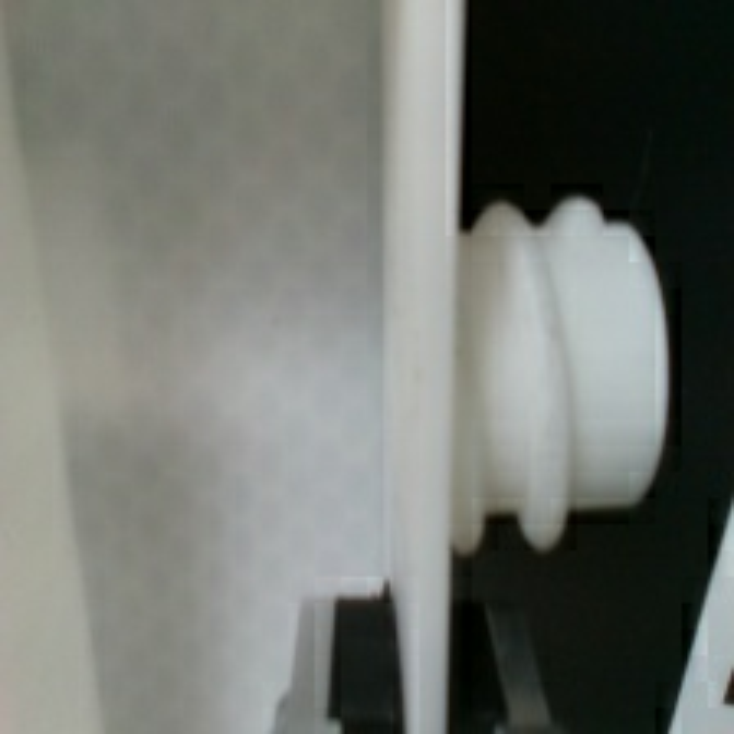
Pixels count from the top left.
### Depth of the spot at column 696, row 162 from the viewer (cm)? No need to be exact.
about 10 centimetres

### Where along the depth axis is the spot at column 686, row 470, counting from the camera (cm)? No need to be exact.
about 11 centimetres

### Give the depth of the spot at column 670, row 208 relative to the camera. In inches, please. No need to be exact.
about 4 inches

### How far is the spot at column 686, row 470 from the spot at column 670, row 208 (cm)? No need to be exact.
about 3 centimetres

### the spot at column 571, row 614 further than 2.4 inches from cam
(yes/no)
yes

